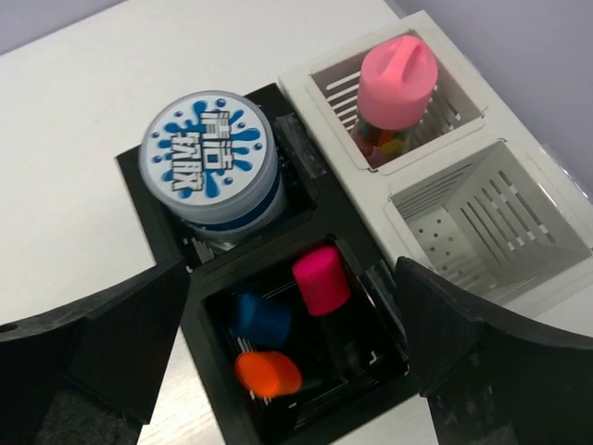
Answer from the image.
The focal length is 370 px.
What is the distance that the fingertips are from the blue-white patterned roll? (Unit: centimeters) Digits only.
6.6
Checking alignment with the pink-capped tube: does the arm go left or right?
right
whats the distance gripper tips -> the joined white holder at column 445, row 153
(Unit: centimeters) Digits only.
11.3
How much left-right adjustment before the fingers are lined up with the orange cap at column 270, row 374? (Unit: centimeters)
left 1.0
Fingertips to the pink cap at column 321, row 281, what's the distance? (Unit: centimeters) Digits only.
4.5
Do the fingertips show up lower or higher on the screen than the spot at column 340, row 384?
higher
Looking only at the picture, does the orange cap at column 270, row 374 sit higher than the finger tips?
no
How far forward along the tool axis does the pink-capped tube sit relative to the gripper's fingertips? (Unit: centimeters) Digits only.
9.4
